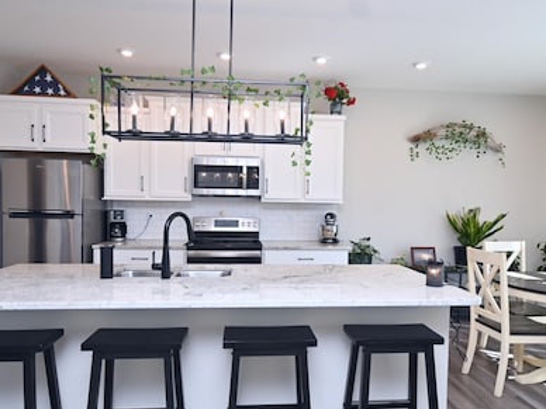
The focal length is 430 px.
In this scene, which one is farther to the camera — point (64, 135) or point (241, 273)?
point (64, 135)

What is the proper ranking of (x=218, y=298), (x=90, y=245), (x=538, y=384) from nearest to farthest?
(x=218, y=298), (x=538, y=384), (x=90, y=245)

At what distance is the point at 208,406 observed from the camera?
2208 mm

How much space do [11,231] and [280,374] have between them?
3.12 meters

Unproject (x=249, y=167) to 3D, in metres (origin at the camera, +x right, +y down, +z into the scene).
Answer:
(-0.24, -0.38, 4.55)

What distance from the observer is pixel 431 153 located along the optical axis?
512 centimetres

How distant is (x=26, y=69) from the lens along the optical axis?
459 centimetres

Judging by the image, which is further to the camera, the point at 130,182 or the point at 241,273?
the point at 130,182

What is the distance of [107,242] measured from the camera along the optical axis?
14.9 feet

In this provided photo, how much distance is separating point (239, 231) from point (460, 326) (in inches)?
107

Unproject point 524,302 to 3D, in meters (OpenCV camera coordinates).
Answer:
(2.33, 0.92, 3.86)

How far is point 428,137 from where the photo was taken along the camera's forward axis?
16.4 feet

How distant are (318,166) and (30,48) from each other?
2953 millimetres

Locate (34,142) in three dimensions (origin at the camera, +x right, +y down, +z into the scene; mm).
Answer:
(-2324, -594, 4249)

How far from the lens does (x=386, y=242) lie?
505cm

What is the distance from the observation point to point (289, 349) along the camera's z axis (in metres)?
1.90

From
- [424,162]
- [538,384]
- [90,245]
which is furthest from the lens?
[424,162]

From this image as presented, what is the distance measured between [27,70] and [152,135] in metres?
2.99

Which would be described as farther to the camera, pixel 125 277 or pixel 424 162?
pixel 424 162

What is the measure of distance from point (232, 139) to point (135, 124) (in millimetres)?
558

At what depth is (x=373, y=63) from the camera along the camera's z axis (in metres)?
4.21

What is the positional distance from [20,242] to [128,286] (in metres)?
2.45

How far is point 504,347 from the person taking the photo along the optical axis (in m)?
2.97
